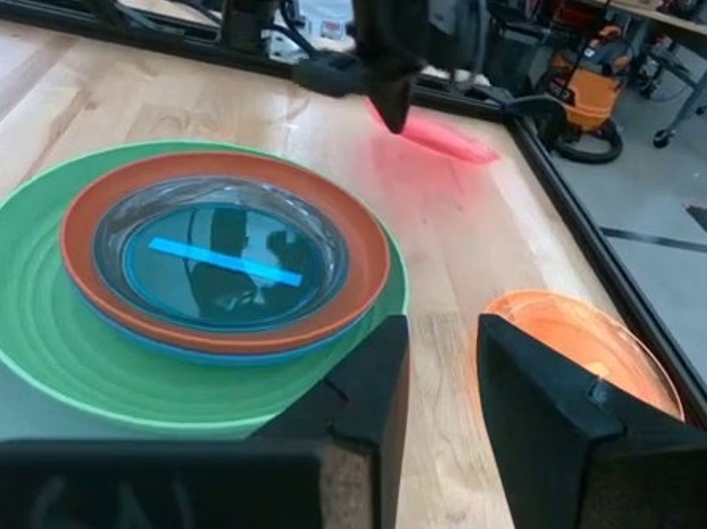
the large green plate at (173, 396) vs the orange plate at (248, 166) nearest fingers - The large green plate.
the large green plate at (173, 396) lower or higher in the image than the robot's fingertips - Lower.
